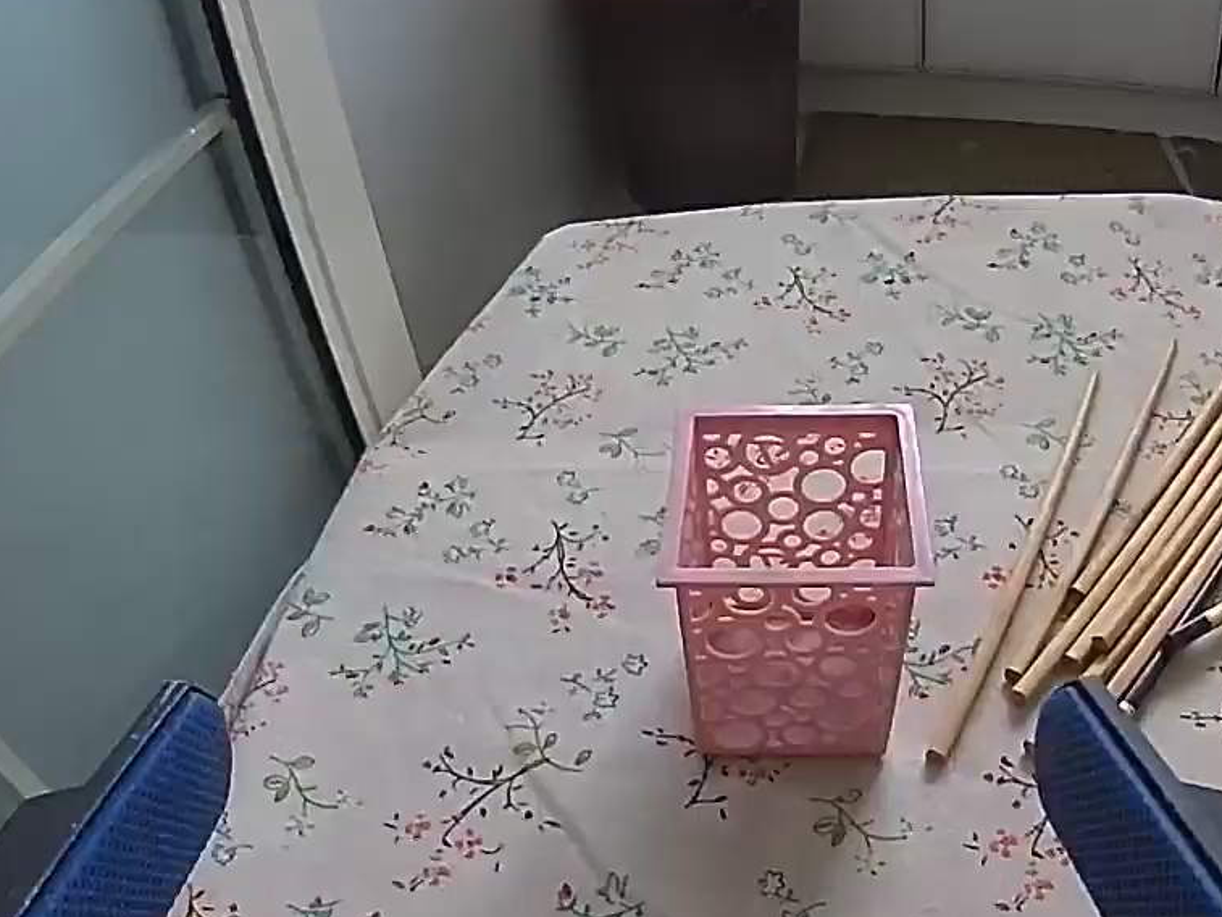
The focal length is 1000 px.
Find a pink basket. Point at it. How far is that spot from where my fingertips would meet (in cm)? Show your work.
Where the fingertips would meet: at (637, 681), depth ≈ 13.1 cm
Pink basket: at (795, 641), depth ≈ 29.4 cm
Ahead = object depth - fingertip depth = 29.4 - 13.1 = 16.3 cm
Right of the fingertips ≈ 4.7 cm
Down from the fingertips ≈ 3.2 cm
Straight-line distance = √(ahead² + right² + down²) = √(16.3² + 4.7² + 3.2²) = 17.3 cm
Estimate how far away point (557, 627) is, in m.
0.392
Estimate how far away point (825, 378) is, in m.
0.491
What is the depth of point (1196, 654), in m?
0.338
